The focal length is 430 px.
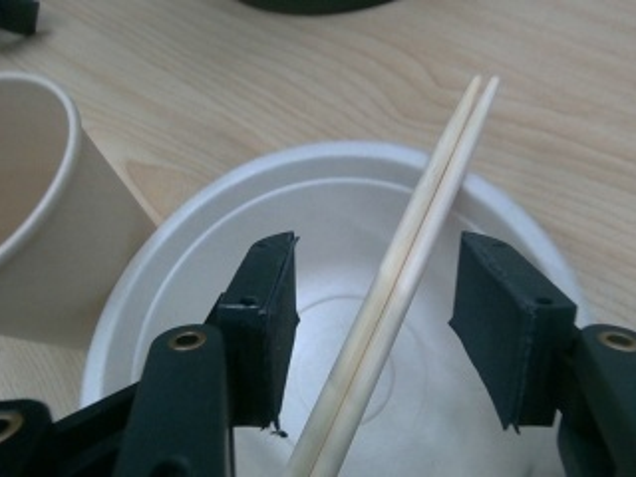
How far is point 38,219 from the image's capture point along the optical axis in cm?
10.2

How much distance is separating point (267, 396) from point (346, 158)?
8.8 cm

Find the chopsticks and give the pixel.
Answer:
[418,261]

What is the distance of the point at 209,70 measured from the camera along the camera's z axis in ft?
0.807

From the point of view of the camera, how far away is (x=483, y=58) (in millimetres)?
212

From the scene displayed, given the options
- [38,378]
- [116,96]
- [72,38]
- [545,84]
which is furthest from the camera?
[72,38]

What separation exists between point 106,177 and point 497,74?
7.04 inches

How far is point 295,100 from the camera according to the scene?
0.223 m

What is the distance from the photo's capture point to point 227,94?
234 mm

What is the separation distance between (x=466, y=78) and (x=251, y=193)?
129mm

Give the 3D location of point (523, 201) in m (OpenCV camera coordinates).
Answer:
(0.084, -0.015, 0.172)

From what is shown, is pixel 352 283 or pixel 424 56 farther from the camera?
pixel 424 56

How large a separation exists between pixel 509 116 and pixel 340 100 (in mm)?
81

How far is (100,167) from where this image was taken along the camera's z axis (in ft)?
0.412

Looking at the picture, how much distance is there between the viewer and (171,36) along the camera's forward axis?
0.268 m

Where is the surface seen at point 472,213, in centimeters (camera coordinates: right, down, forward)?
(4.5, -0.7, 12.4)

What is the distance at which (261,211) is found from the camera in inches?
5.97

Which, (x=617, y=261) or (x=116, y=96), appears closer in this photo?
(x=617, y=261)
